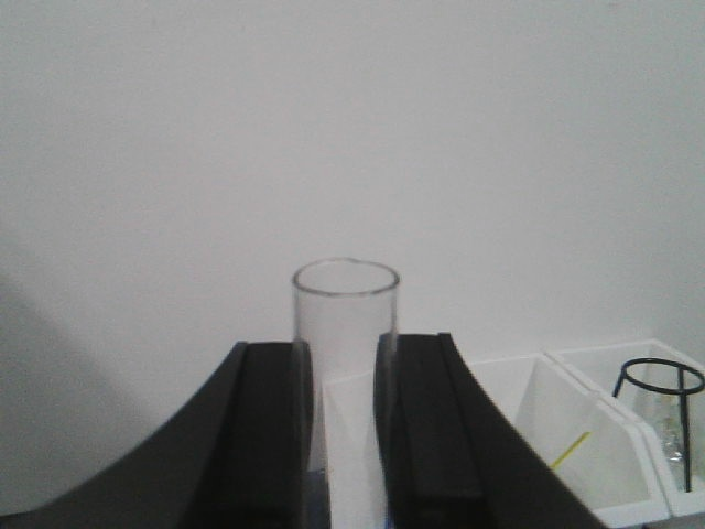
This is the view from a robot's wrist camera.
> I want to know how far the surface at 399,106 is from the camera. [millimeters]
612 mm
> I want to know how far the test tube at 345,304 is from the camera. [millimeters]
110 mm
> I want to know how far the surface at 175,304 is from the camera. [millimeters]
615 mm
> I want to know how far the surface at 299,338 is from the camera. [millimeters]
113 mm
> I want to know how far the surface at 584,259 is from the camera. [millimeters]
688 mm
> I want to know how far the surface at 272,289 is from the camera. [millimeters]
630 mm
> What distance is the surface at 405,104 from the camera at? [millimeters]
613 mm
